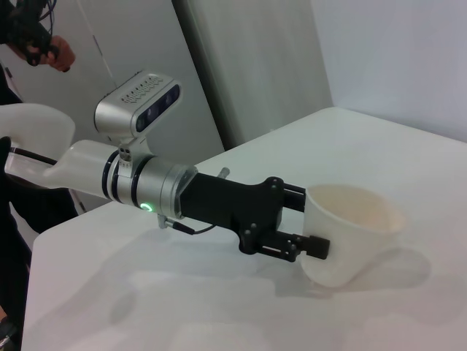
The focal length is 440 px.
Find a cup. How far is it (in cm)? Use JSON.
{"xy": [350, 234], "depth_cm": 38.0}
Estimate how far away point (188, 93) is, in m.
2.223
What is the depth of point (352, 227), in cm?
37.6
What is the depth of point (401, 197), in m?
0.540
